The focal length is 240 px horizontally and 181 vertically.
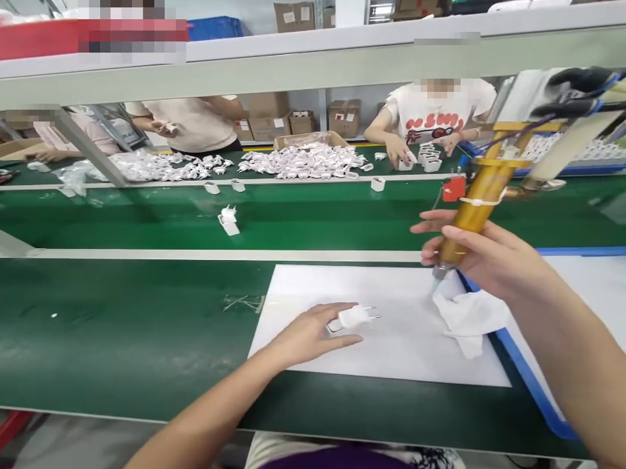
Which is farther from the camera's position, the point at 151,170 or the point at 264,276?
the point at 151,170

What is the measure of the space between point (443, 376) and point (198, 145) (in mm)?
1292

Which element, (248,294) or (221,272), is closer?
(248,294)

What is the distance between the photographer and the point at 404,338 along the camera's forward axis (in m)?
0.36

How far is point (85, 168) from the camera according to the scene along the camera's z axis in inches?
35.68

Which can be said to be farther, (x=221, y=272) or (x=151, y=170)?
(x=151, y=170)

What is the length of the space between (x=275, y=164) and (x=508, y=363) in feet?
3.06

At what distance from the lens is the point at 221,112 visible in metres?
0.97

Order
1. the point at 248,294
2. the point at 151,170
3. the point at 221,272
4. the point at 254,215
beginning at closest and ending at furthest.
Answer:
1. the point at 248,294
2. the point at 221,272
3. the point at 254,215
4. the point at 151,170

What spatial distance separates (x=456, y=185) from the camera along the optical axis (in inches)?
8.57

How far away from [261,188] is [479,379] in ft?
2.68

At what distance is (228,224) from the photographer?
2.004 ft

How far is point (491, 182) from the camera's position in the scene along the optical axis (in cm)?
20.2

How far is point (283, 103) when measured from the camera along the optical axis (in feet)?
8.99

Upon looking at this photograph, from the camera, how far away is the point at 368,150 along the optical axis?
99.4 centimetres

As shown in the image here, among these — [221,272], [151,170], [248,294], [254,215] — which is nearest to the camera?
[248,294]

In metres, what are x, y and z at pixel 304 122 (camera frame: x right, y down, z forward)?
(-0.103, -1.672, 2.758)

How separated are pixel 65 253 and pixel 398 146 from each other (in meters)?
1.06

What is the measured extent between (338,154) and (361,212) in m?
0.37

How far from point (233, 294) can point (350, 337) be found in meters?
0.26

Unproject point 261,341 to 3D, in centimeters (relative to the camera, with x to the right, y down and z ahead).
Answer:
(-8.4, 23.2, 38.8)

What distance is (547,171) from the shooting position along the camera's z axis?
18.5 centimetres

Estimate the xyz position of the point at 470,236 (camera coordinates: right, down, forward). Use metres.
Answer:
(0.139, 0.002, 0.214)
